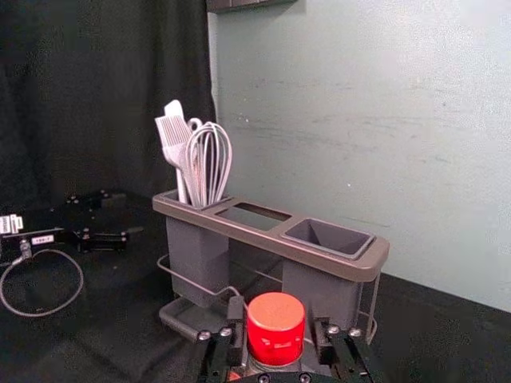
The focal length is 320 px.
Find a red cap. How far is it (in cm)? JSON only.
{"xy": [275, 323], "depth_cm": 14.6}
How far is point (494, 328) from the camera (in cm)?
37.9
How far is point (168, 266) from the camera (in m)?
0.50
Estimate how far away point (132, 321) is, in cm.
38.3
